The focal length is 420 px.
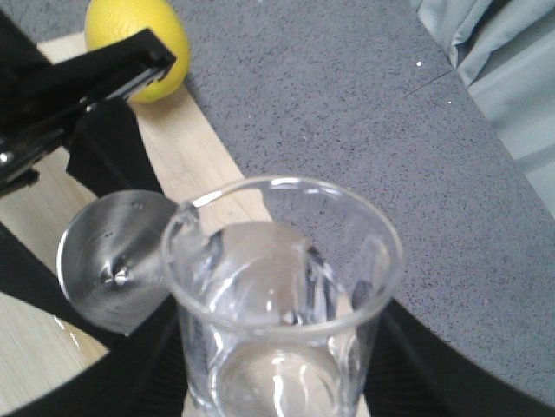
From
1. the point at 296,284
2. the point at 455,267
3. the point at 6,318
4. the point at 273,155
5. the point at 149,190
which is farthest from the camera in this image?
the point at 455,267

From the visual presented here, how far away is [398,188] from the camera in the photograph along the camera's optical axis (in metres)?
0.418

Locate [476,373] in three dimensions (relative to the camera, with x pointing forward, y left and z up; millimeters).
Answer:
(74, -34, -30)

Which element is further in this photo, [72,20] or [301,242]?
[72,20]

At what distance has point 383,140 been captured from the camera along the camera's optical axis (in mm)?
430

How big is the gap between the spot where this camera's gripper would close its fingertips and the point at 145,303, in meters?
0.056

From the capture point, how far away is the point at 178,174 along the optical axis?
308 millimetres

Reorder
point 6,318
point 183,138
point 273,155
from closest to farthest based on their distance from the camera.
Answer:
point 6,318 → point 183,138 → point 273,155

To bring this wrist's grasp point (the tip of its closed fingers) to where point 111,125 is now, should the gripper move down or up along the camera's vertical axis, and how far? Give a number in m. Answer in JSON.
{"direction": "up", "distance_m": 0.058}

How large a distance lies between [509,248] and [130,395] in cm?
47.4

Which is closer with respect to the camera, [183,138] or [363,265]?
[363,265]

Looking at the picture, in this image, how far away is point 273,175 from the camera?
0.362 metres

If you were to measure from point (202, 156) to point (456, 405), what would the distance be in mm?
277

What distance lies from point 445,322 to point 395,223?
10.0 centimetres

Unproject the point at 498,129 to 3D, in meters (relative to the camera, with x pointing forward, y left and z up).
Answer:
(0.512, -0.260, 0.083)

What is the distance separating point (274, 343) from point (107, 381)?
30 mm

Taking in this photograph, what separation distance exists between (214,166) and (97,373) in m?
0.254

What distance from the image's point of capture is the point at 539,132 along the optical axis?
49.1 cm

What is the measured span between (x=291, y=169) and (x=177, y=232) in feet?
0.914

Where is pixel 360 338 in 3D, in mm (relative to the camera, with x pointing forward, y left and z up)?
(110, -20, -36)

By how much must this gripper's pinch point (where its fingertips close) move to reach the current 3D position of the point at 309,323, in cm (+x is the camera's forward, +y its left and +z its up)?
(-2.5, -0.6, 0.5)

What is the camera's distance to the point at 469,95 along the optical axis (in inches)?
20.01

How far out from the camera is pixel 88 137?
0.478 ft

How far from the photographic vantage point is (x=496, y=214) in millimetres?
465

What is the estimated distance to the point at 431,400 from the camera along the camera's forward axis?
2.69 inches

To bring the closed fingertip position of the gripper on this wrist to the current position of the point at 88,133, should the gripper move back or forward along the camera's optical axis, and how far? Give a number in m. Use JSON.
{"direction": "forward", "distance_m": 0.028}

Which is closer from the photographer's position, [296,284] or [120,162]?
[296,284]
